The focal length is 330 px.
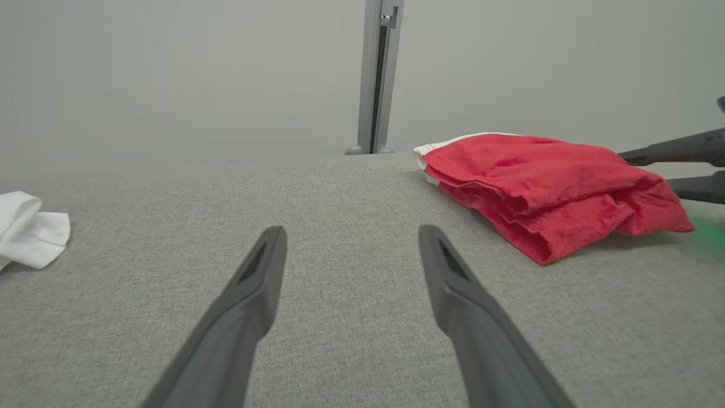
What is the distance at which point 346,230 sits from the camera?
25.4 cm

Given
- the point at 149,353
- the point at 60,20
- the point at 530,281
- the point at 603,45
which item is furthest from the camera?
the point at 603,45

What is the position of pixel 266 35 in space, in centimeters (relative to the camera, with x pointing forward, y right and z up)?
(58.2, -16.8, 29.6)

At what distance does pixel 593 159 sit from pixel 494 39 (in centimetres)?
49.3

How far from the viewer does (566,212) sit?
23.7 cm

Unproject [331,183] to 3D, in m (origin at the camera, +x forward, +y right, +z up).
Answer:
(0.326, -0.031, 0.020)

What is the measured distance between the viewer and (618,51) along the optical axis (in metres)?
0.706

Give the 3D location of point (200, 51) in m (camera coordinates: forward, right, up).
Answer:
(0.572, -0.280, 0.265)

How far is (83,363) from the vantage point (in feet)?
0.512

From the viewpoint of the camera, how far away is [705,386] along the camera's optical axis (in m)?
0.163

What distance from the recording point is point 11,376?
14.7 centimetres

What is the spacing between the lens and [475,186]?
0.865ft

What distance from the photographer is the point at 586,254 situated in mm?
244

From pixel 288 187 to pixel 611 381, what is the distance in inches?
10.60

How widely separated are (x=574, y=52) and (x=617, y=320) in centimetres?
69.5

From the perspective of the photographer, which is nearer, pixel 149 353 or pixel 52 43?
pixel 149 353

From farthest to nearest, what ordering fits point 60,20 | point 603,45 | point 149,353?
point 603,45 → point 60,20 → point 149,353

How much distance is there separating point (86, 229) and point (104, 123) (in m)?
0.473

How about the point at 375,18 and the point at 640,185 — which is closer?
the point at 640,185

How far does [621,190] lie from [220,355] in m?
0.284

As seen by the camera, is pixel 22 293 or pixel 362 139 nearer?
pixel 22 293

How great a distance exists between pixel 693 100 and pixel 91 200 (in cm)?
122.1

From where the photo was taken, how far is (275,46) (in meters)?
0.594
